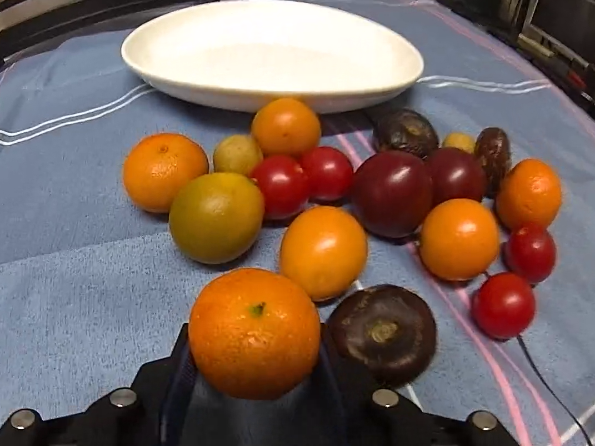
> What's the distance between the white oval plate at pixel x=269, y=51 and the orange at pixel x=255, y=334?
A. 280 mm
B. 139 mm
A
> For a two-finger grasp, how wide is the orange?
A. 41 mm
B. 61 mm
A
